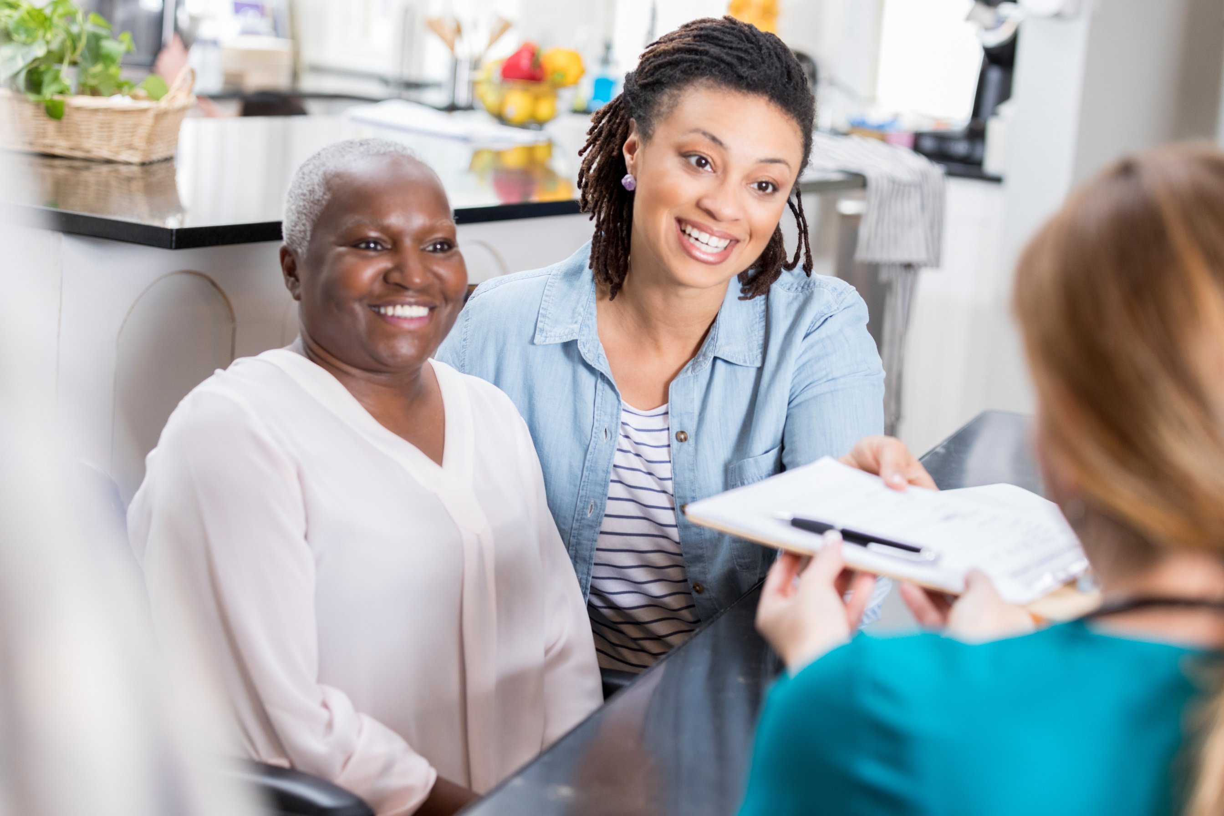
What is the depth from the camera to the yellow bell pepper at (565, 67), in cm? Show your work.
Edge pixels: (542, 67), (584, 67)
True span across the line of sight: about 13.1 cm
Apparent span = 584 - 542 = 42 px
Focal length: about 1210 px
Depth = focal length * true span / apparent span = 1210 * 13.1 / 42 = 377.4 cm
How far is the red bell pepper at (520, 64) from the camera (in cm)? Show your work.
Edge pixels: (500, 71), (544, 71)
True span across the line of sight: about 13.6 cm
Apparent span = 544 - 500 = 44 px
Depth = focal length * true span / apparent span = 1210 * 13.6 / 44 = 374.0 cm
